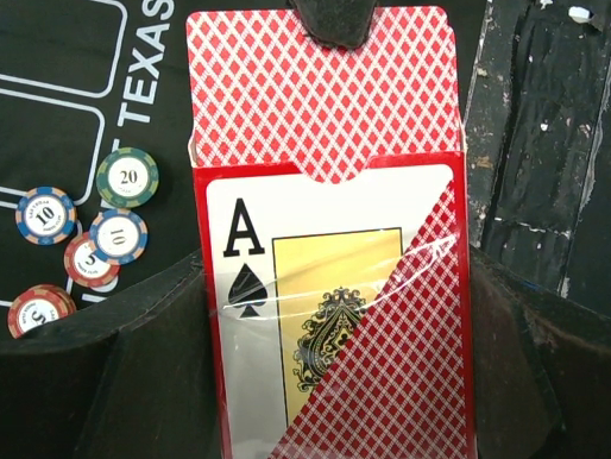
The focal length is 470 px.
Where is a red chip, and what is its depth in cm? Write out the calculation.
Position in the image: (88, 270)
Edges: (69, 244), (106, 284)
Apparent size = sqrt((106 - 69)^2 + (284 - 244)^2) = 54 px
True size: about 3.9 cm
Depth = focal length * true size / apparent size = 470 * 3.9 / 54 = 33.9 cm
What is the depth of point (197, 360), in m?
0.073
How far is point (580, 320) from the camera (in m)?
0.079
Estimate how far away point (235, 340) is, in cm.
9.5
